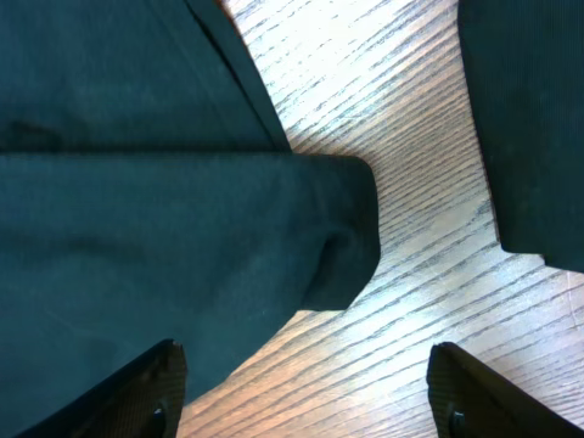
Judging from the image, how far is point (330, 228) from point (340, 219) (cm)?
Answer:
~0.6 cm.
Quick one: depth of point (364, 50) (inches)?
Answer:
~6.9 in.
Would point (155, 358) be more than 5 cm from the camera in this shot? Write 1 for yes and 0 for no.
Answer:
1
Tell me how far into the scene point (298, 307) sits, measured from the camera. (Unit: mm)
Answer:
~211 mm.
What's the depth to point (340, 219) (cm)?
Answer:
~19.0 cm.
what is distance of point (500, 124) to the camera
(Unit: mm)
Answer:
~168 mm.
